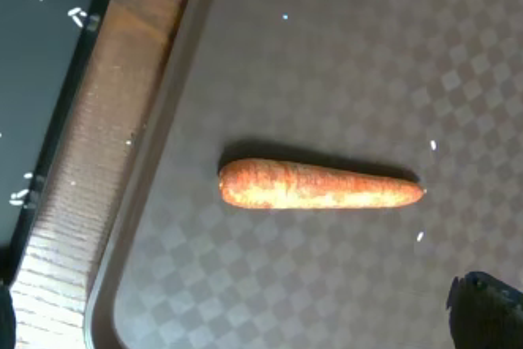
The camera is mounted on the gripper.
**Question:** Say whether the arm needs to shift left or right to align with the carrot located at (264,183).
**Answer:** Right.

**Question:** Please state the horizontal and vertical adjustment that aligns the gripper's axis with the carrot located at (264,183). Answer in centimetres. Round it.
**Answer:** Right by 2 centimeters, then down by 8 centimeters.

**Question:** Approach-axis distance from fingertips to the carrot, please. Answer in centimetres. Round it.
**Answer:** 17 centimeters.

